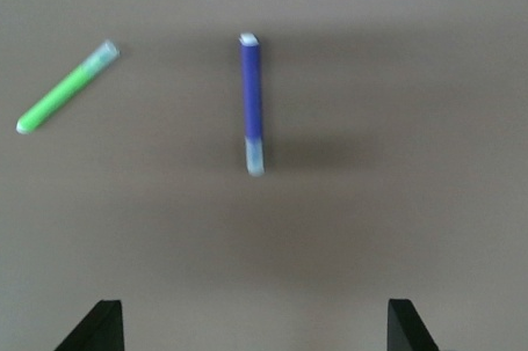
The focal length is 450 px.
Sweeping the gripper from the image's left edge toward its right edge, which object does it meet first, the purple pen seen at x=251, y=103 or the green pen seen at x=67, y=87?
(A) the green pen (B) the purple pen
A

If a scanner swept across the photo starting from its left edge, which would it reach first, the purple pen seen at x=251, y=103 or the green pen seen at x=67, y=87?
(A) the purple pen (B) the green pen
B

